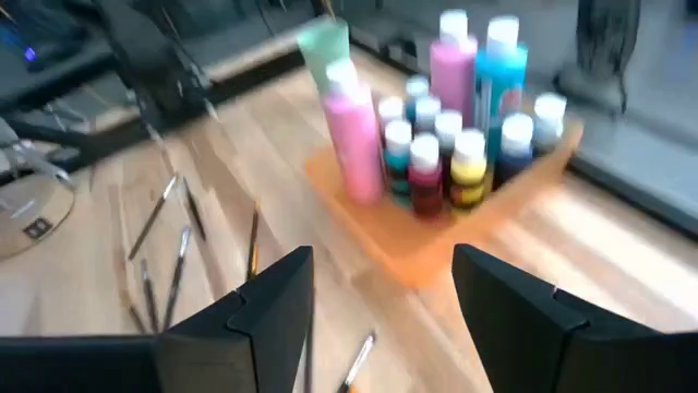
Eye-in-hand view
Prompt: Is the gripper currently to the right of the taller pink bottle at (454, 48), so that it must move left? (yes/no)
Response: no

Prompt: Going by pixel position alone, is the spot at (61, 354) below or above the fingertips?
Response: below

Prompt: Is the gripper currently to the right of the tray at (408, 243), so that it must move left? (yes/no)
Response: no

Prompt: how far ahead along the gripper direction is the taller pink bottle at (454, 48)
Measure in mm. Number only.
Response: 297

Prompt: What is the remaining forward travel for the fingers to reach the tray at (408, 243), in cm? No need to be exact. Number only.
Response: 24

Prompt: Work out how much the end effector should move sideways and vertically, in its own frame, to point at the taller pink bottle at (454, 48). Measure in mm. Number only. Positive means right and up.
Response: (90, 71)

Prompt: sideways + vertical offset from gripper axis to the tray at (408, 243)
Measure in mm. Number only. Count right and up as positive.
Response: (45, -126)

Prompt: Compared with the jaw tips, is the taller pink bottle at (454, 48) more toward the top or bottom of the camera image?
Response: top

